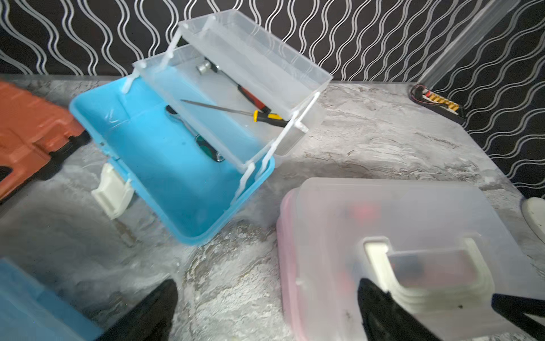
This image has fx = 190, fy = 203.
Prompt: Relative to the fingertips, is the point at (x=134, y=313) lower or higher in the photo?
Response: In the photo, the point at (x=134, y=313) appears lower than the fingertips.

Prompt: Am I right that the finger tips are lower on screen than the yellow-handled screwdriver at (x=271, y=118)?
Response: Yes.

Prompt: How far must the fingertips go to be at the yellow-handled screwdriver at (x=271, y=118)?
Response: I'd put it at 243 mm.

